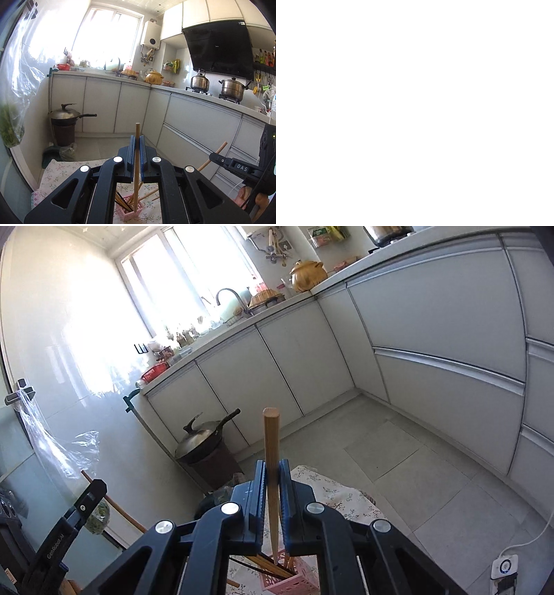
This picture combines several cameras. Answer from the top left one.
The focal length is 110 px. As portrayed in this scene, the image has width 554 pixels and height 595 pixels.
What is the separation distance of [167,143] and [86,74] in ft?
3.692

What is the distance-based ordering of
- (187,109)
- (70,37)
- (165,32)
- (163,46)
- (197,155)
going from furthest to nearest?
(163,46) → (165,32) → (70,37) → (187,109) → (197,155)

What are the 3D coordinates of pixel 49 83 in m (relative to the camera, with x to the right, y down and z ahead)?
(-0.654, -0.221, 0.558)

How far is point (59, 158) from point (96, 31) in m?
1.954

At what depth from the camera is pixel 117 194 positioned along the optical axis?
0.901 ft

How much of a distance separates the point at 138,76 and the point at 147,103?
1.839 ft

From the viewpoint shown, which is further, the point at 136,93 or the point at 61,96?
the point at 136,93

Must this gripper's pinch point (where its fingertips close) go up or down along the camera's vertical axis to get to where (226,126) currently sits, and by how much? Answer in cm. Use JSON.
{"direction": "down", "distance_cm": 6.0}

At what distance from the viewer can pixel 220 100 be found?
22.22 inches

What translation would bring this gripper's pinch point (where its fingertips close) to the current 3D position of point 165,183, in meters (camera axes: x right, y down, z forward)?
(0.018, 0.012, -0.073)

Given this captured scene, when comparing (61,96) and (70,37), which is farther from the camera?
(70,37)

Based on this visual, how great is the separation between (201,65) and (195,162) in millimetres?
1191

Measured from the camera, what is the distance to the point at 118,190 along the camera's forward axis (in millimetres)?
396

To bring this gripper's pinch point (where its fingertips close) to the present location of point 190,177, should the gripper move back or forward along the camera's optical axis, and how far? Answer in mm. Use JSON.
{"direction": "back", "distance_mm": 75}

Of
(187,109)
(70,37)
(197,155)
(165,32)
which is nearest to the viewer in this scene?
(197,155)

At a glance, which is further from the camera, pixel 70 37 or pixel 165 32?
pixel 165 32

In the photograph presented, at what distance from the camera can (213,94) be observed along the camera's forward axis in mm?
1117

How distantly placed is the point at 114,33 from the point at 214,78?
70.60 inches

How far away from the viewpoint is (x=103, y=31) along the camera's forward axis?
141.3cm

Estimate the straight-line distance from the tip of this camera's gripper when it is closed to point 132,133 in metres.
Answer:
1.387

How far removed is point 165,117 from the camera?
1.109 metres

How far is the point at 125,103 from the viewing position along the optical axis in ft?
4.252

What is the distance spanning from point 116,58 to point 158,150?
1383mm

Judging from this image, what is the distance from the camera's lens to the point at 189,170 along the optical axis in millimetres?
62

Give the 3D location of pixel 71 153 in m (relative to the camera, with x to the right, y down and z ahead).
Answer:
(-0.539, 0.325, 0.690)

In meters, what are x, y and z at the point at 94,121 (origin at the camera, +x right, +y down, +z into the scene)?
(-0.518, 0.098, 1.189)

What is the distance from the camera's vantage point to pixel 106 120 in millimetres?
1255
